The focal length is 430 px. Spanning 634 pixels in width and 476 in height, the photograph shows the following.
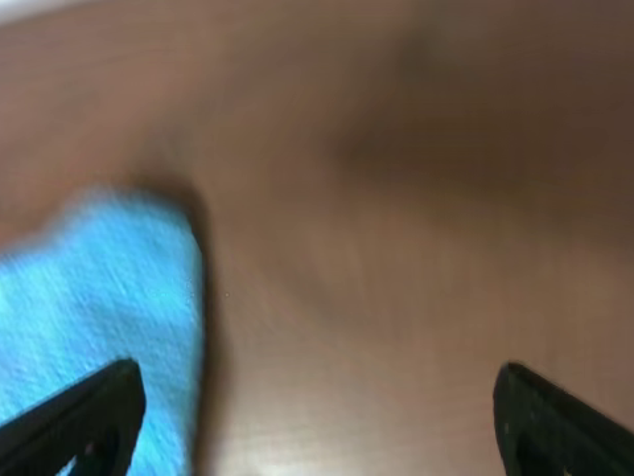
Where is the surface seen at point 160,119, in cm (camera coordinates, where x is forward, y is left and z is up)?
(21.7, 8.0, 6.0)

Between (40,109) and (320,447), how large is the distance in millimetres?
225

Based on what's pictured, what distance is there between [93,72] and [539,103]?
0.22 m

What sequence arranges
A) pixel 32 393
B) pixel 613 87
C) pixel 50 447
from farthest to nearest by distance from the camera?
pixel 32 393 → pixel 613 87 → pixel 50 447

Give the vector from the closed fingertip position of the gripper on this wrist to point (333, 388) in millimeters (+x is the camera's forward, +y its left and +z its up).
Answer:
(99, -8, -34)

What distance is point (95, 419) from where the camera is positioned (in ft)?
0.25

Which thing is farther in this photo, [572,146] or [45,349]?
[45,349]

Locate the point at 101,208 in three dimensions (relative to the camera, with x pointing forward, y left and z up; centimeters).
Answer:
(21.4, 10.9, 1.5)

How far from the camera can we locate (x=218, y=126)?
0.698ft

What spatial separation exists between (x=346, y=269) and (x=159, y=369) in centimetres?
9.9

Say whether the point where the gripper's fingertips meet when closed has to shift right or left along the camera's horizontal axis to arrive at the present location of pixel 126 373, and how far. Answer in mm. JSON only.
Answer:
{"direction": "left", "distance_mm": 38}

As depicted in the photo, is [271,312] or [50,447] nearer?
[50,447]

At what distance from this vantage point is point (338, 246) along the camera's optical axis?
0.655ft

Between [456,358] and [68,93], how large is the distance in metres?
0.24

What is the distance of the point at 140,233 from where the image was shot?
207 millimetres

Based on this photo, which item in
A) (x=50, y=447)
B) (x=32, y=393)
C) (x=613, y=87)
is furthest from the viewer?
(x=32, y=393)

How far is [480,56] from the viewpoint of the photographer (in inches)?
7.80

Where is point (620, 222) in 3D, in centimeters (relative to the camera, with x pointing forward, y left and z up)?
(18.4, -13.1, 0.7)

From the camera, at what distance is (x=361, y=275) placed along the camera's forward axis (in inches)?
7.75

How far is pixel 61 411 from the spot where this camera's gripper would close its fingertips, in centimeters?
4.9

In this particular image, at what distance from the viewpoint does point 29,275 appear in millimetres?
216

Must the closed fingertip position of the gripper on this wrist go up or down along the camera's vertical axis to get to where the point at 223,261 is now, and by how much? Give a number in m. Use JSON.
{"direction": "up", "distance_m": 0.023}

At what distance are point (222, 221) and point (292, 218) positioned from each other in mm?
35

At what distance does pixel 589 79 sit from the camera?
19.0cm

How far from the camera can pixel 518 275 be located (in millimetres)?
188

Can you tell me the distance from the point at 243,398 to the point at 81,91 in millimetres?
179
